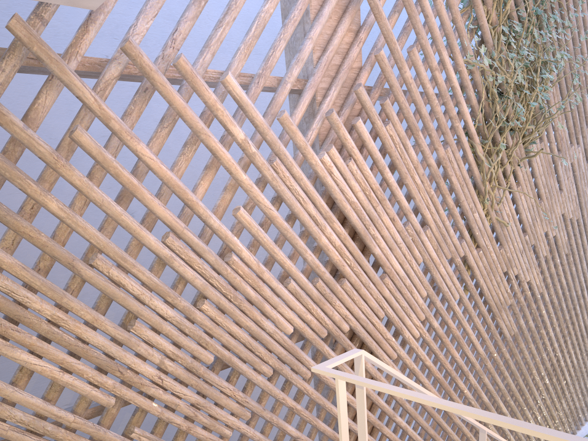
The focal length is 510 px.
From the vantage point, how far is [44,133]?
9.03ft

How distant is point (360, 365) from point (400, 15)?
378 cm

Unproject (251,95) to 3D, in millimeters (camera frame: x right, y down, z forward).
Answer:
(-119, -323, 1657)

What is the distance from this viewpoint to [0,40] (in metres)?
2.69

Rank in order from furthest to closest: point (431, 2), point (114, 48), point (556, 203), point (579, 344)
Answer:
1. point (579, 344)
2. point (556, 203)
3. point (114, 48)
4. point (431, 2)

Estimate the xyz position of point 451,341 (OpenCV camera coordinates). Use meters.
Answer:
(0.81, 0.58, 2.56)

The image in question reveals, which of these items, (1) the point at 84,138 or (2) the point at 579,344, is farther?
(2) the point at 579,344

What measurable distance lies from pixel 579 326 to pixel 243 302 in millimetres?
3399

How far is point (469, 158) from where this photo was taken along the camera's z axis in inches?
97.0

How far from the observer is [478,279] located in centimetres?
259

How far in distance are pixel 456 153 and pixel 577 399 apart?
316 centimetres

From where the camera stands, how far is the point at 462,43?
7.88 ft

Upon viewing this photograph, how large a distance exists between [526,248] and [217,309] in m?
2.16

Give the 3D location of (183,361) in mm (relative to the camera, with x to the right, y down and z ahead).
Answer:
(-303, 364, 1350)

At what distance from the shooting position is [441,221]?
7.57 ft

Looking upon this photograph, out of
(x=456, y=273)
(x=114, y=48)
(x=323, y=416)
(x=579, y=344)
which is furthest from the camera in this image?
(x=579, y=344)

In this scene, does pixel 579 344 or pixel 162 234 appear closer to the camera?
pixel 162 234

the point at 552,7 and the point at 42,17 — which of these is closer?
the point at 42,17

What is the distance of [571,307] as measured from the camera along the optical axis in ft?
11.9

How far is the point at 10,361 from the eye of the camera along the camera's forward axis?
251 centimetres

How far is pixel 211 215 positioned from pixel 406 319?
104 centimetres

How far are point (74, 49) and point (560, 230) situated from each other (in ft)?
9.73

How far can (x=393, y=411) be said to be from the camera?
2074 mm
